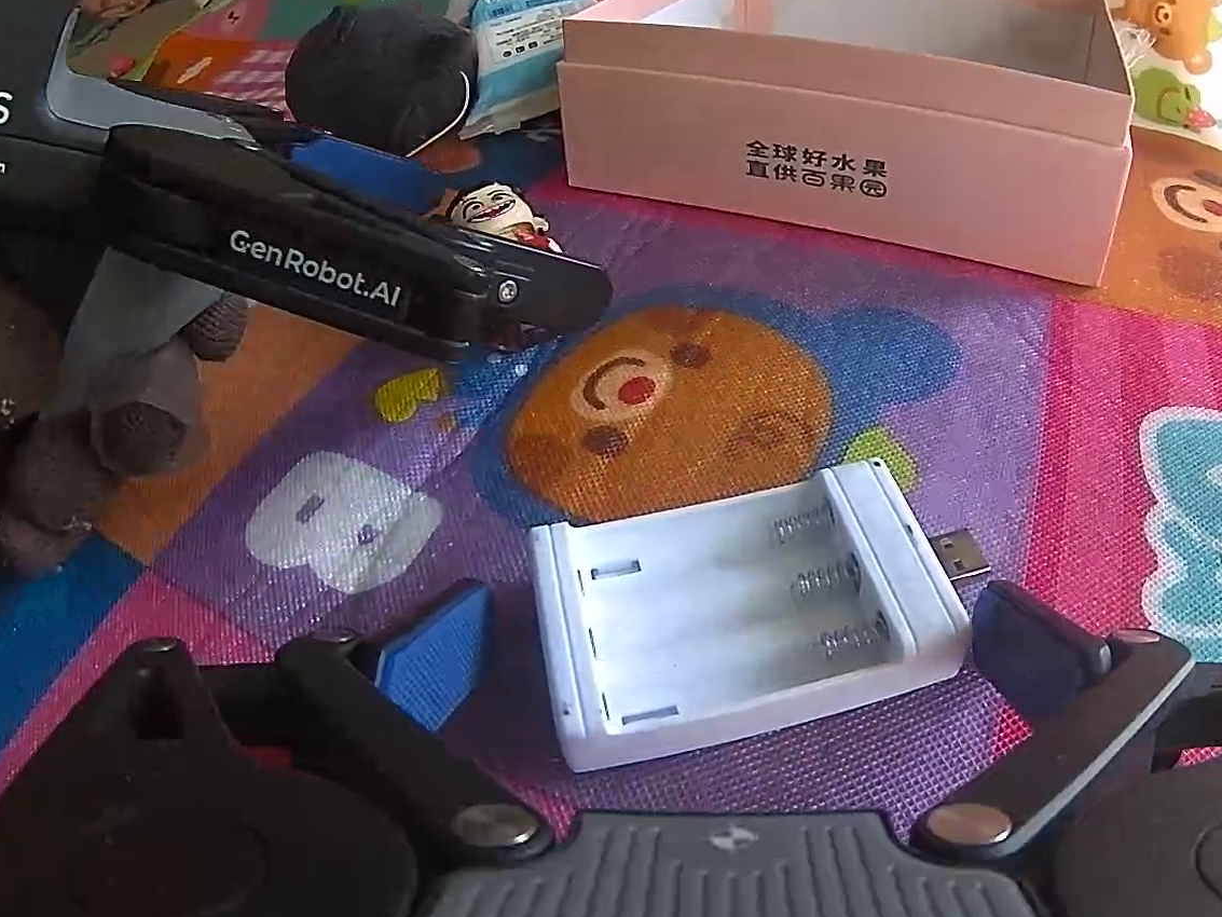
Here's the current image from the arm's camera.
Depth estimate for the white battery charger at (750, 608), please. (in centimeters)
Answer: 13.4
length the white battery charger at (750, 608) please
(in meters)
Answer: 0.067
